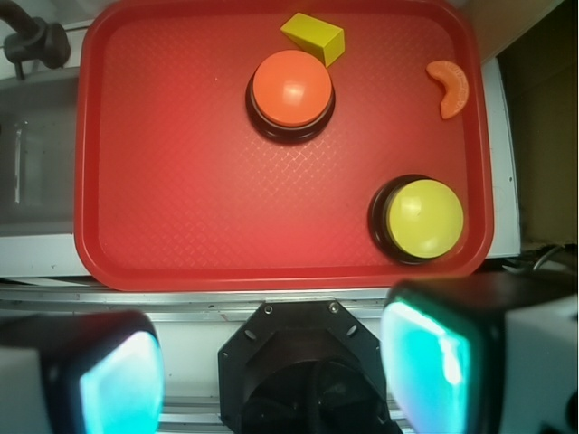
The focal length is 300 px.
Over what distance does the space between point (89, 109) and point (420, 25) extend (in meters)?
0.348

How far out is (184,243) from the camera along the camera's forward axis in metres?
0.284

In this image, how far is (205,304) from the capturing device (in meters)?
0.283

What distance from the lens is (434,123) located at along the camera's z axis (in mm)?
292

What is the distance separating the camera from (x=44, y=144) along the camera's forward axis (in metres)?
0.290

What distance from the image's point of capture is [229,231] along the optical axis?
28.5cm

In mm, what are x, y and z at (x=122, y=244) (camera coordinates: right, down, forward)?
(-147, 22, 284)

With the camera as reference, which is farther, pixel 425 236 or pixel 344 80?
pixel 344 80

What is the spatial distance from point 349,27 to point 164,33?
19.1 cm

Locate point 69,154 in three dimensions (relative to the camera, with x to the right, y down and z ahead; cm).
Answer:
(-20.8, -6.8, 29.0)

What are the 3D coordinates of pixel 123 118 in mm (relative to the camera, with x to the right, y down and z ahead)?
(-151, -102, 289)

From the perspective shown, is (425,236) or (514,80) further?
(514,80)

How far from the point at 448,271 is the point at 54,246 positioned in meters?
0.384

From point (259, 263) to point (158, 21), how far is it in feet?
0.884

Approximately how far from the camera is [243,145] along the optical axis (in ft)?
0.950

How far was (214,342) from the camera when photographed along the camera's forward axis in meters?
0.281

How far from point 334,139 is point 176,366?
267 mm

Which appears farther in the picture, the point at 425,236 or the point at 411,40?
the point at 411,40

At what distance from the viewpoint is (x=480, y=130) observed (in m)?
0.273

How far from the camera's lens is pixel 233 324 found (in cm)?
28.2

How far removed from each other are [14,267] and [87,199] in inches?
4.44
